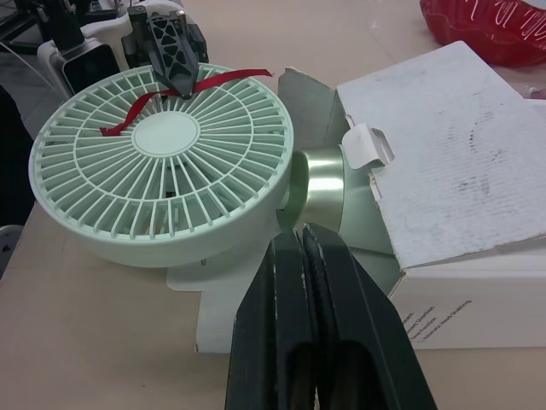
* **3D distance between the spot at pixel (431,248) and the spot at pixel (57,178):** 0.180 m
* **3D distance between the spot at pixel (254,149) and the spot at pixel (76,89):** 0.163 m
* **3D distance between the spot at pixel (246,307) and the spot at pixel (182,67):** 0.197 m
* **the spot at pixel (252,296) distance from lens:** 0.067 m
